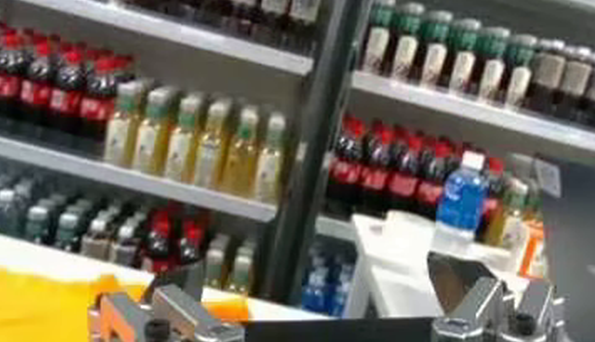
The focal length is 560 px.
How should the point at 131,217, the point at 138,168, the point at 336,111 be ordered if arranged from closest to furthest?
the point at 336,111 < the point at 138,168 < the point at 131,217

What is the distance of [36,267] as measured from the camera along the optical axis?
21.62 inches

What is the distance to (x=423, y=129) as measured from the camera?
1539mm

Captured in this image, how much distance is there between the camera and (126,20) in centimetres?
124.1

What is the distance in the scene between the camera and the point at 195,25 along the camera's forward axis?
4.230 ft

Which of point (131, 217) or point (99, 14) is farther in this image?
point (131, 217)

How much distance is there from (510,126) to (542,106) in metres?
0.115

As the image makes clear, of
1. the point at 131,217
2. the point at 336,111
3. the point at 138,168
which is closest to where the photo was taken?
the point at 336,111

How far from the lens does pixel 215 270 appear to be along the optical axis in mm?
1328

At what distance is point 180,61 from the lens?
156.8cm

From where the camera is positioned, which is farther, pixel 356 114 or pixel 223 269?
pixel 356 114

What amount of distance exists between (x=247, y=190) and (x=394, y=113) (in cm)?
47.8

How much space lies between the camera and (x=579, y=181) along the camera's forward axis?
62.7 centimetres

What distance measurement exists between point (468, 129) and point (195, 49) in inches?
31.44

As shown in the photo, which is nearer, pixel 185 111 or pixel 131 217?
pixel 185 111

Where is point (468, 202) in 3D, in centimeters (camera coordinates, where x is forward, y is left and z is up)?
(82.5, -25.5, -4.6)

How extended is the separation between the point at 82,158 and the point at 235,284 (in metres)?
0.457

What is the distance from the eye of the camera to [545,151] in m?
1.550

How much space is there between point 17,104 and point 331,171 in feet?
2.417

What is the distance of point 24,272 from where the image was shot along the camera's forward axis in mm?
523

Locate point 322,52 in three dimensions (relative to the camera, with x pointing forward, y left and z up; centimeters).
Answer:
(114.4, -5.3, 24.6)

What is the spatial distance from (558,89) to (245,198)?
2.632 feet

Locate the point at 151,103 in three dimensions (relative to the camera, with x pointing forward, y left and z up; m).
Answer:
(1.287, 0.337, 0.158)
